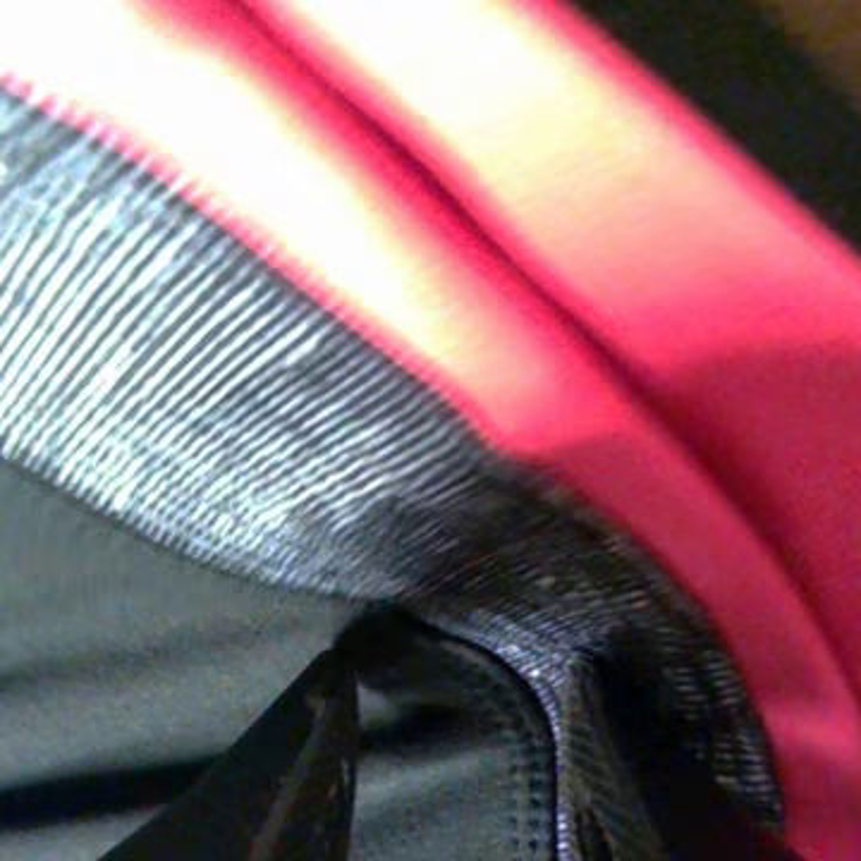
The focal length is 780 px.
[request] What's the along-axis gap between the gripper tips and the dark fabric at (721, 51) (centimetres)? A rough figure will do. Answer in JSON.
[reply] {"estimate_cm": 2}
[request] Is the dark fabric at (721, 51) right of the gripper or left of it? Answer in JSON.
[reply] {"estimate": "right"}
